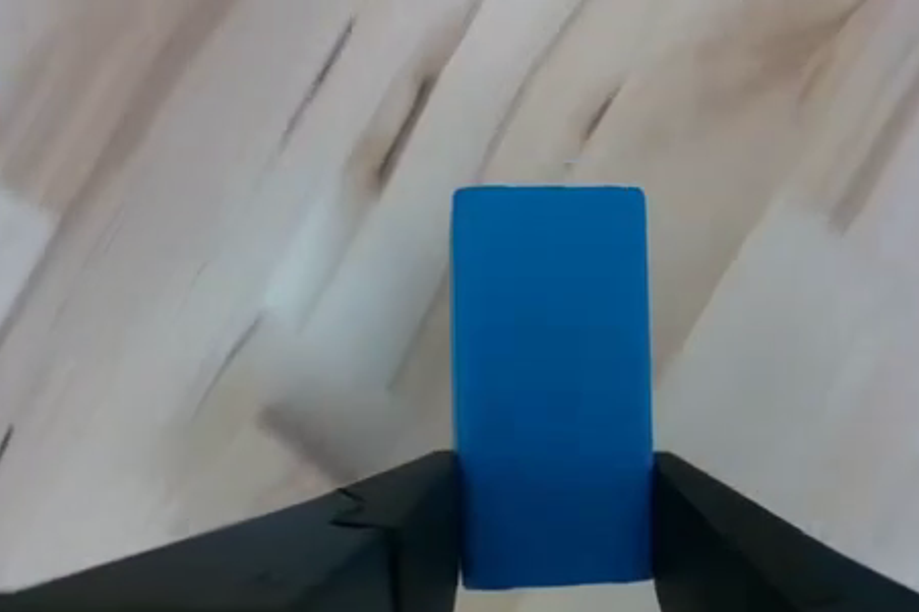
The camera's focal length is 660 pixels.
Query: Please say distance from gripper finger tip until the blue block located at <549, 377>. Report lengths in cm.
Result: ~2.0 cm
